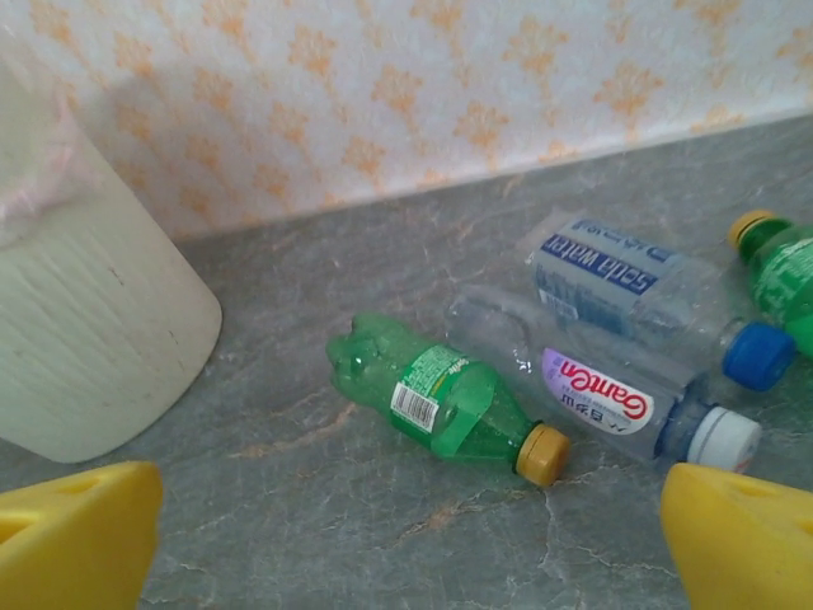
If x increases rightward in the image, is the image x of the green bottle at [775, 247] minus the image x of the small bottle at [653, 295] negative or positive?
positive

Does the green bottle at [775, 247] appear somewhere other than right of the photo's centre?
no

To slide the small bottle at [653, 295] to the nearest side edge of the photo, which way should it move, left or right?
right

